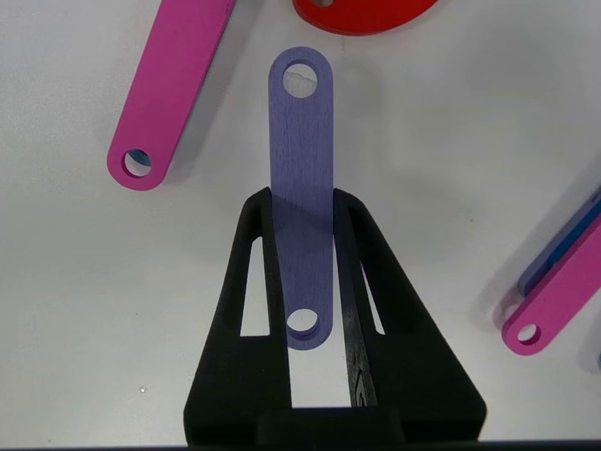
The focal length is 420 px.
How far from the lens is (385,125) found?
0.151 m

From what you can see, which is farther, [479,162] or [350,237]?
[479,162]

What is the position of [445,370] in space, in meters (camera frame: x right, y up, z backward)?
(0.025, -0.025, -0.074)

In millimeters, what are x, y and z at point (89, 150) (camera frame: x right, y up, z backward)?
(-74, 26, -142)

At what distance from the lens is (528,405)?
195 millimetres

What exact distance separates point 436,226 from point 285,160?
0.074 m

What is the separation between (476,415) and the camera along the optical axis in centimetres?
6.6

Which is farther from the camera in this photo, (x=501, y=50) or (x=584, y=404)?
(x=584, y=404)

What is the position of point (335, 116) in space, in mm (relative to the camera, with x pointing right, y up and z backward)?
(12, 39, -148)

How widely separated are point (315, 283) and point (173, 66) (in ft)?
0.271

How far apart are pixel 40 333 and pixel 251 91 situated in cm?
12.5

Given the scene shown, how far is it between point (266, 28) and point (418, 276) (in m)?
0.110

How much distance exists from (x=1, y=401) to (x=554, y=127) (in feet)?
0.801

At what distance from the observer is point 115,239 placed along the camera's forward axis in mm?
152

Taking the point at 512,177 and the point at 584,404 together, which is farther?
the point at 584,404

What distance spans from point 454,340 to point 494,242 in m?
0.045

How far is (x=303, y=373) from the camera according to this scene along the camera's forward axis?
177 millimetres

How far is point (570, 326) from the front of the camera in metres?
0.185

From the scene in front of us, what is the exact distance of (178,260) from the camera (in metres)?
0.157

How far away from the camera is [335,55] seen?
0.142 meters

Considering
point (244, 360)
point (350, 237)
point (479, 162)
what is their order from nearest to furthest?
point (244, 360)
point (350, 237)
point (479, 162)

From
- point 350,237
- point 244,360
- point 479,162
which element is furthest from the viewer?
point 479,162

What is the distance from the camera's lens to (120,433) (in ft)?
0.576
